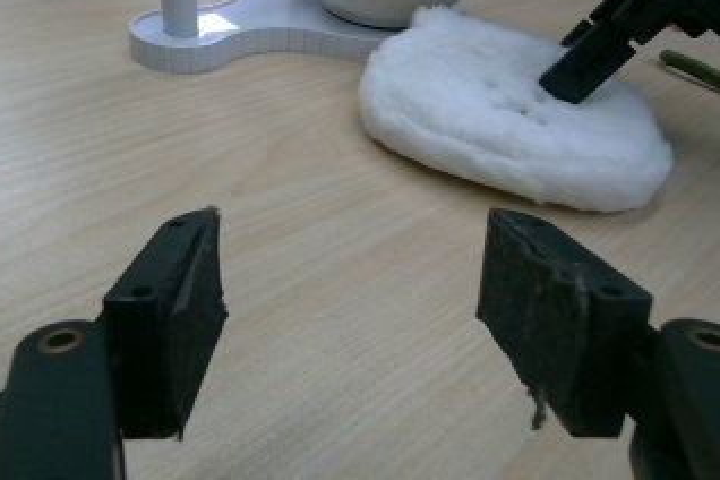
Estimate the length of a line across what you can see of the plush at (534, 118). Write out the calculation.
Actual span ≈ 14.8 cm
Endpoints: (367, 61), (671, 165)
Span in the image = √((671 − 367)² + (165 − 61)²) = 321 px
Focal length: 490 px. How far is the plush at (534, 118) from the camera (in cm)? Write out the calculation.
Depth = focal length × actual span / span in the image = 490 × 14.8 / 321 = 22.6 cm
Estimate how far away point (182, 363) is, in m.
0.075
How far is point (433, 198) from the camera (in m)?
0.214
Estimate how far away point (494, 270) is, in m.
0.095
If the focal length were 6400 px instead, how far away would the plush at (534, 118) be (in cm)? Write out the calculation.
Depth = focal length × actual span / span in the image = 6400 × 14.8 / 321 = 295.1 cm
